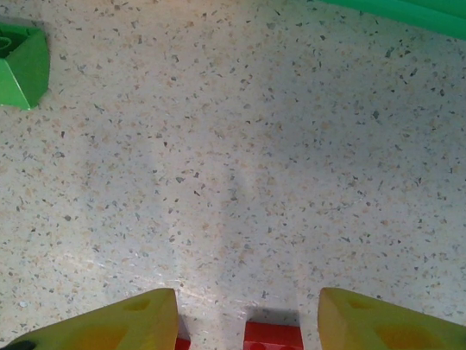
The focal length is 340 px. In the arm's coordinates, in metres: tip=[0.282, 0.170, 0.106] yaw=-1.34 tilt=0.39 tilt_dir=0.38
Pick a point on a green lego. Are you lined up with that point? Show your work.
Green lego: at (5, 55)
Where the gripper would land: (256, 229)
Error right in the image ~ -0.124 m
Error up in the image ~ 0.092 m
Image right, in the arm's axes = (cos(yaw), sin(yaw)) = (cos(-1.34), sin(-1.34)) = (0.229, -0.973)
Image up, in the arm's axes = (-sin(yaw), cos(yaw)) = (0.973, 0.229)
Move = error right * image right + error up * image up = -0.124 * (0.229, -0.973) + 0.092 * (0.973, 0.229) = (0.061, 0.142) m
Goal = tip + move = (0.282, 0.170) + (0.061, 0.142) = (0.343, 0.312) m
Distance to move = sqrt(0.061**2 + 0.142**2) = 0.155 m
Lined up (within 0.02 m)? 0.155 >= 0.02, so no
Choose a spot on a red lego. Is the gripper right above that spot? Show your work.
Red lego: at (272, 348)
Where the gripper would land: (256, 229)
Error right in the image ~ 0.008 m
Error up in the image ~ -0.059 m
Image right, in the arm's axes = (cos(yaw), sin(yaw)) = (cos(-1.34), sin(-1.34)) = (0.229, -0.973)
Image up, in the arm's axes = (-sin(yaw), cos(yaw)) = (0.973, 0.229)
Move = error right * image right + error up * image up = 0.008 * (0.229, -0.973) + (-0.059) * (0.973, 0.229) = (-0.056, -0.021) m
Goal = tip + move = (0.282, 0.170) + (-0.056, -0.021) = (0.226, 0.149) m
Distance to move = sqrt((-0.056)**2 + (-0.021)**2) = 0.060 m
Lined up (within 0.02 m)? 0.060 >= 0.02, so no
